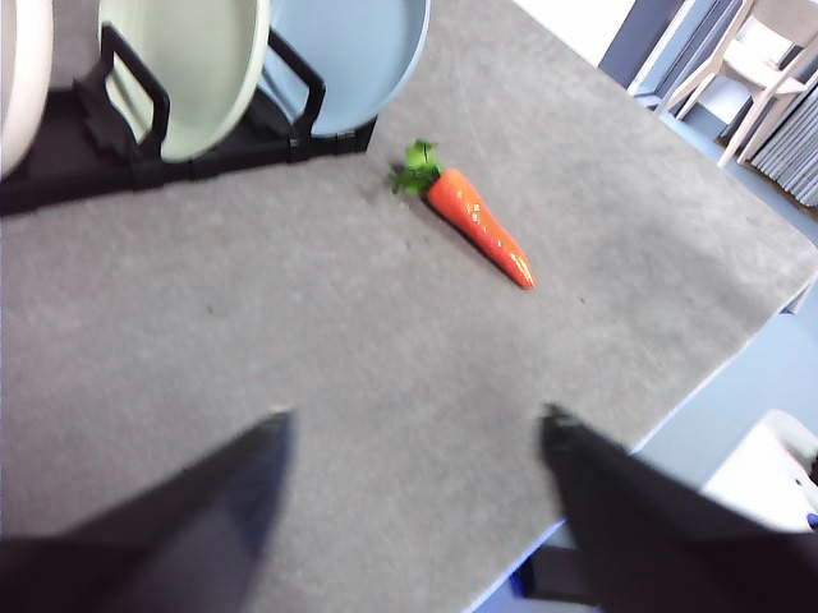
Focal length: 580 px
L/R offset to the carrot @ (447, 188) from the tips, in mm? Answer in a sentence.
The TCP must translate sideways to align with the carrot @ (447, 188), by 27 mm right.

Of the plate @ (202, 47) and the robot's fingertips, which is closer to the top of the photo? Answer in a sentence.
The plate @ (202, 47) is closer to the top edge than the robot's fingertips.

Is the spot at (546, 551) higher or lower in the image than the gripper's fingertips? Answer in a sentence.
In the image, the spot at (546, 551) appears lower than the gripper's fingertips.

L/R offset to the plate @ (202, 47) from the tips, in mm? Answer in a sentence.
The TCP must translate sideways to align with the plate @ (202, 47), by 169 mm left.

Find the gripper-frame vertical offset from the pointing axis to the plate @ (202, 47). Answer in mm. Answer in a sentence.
The gripper's vertical error to the plate @ (202, 47), expressed in its own frame, is 102 mm up.

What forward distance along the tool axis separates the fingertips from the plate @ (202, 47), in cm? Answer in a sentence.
Along the tool axis, the plate @ (202, 47) sits beyond the tool tip by 39.2 cm.

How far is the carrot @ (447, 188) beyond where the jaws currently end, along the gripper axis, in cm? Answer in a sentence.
Only counting the approach direction, the carrot @ (447, 188) is forward of the fingertip plane by 44.8 cm.

